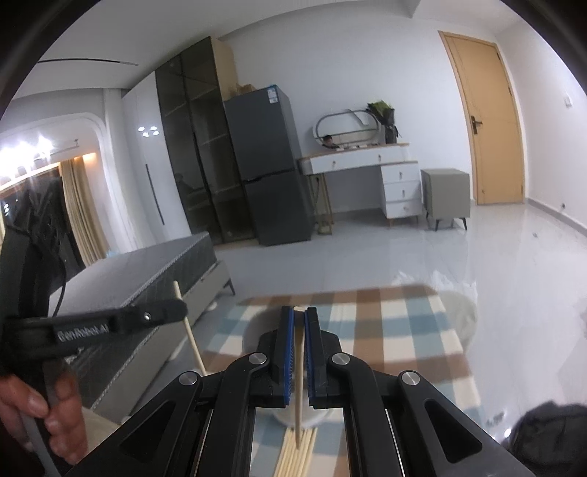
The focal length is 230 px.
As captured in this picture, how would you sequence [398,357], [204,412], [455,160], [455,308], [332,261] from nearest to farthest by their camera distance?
[204,412] < [398,357] < [455,308] < [332,261] < [455,160]

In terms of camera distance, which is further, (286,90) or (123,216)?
(123,216)

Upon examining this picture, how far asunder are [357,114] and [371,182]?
2.321ft

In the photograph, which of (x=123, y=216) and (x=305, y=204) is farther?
(x=123, y=216)

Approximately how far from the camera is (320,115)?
188.7 cm

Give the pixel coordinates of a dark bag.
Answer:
[547,437]

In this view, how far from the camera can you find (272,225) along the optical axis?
1.94 metres

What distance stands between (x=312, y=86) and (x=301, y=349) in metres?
2.37

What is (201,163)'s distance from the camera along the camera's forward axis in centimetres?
188.7

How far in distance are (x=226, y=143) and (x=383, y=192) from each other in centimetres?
144.6

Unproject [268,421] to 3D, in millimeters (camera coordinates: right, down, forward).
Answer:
(-51, 275, 299)

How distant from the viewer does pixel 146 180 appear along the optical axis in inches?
81.34

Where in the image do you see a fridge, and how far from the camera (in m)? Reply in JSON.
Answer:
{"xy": [268, 165], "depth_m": 1.703}

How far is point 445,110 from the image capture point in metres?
1.58

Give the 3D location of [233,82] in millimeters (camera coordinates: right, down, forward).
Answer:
(-671, -1750, 1725)

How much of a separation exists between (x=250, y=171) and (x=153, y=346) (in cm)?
148.1

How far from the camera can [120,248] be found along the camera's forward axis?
241.5cm

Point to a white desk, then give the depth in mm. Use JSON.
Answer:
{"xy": [359, 159], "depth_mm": 1625}

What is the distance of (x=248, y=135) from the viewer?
1.61 m

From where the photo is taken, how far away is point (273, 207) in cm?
186.7

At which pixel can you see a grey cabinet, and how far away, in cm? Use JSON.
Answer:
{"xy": [446, 195], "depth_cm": 142.0}

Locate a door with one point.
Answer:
(488, 125)
